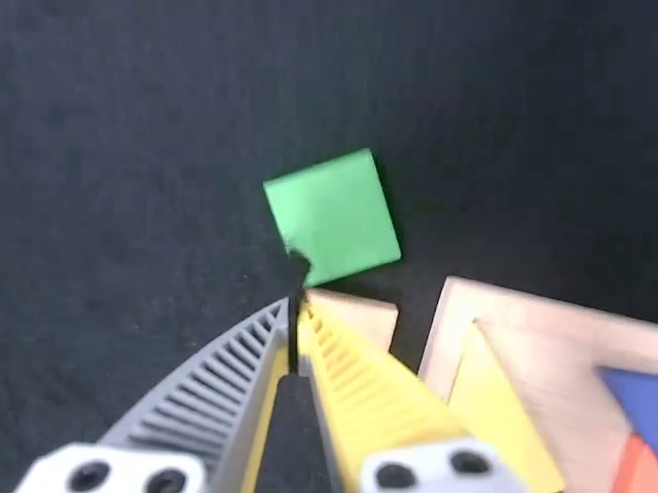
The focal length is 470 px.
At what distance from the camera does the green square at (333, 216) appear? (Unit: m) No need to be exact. 0.14 m
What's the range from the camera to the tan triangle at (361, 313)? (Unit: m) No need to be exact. 0.15 m
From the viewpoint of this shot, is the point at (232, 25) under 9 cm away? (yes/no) No
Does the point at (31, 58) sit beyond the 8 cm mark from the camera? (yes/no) Yes
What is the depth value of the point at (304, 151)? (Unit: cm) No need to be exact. 15 cm
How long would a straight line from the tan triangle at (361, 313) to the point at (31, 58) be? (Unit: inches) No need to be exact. 5 in
